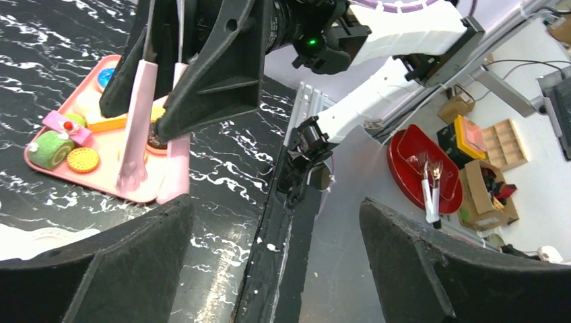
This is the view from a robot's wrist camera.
The green roll at x=50, y=148 has a width of 55 millimeters.
The estimated depth of the green roll at x=50, y=148 from the camera is 453 millimeters.
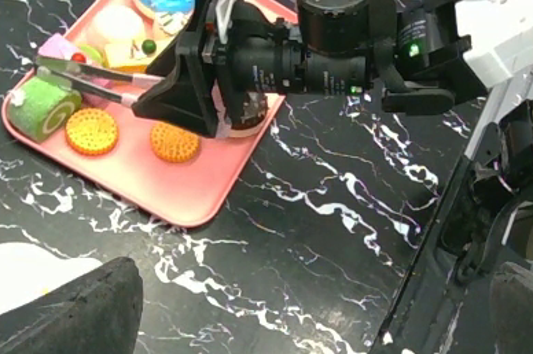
The estimated depth of the green roll at x=44, y=103 from the camera is 518 millimeters.
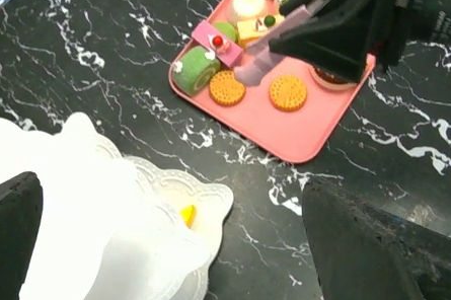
The estimated depth of the green roll at x=199, y=65 from the camera is 545 millimeters.
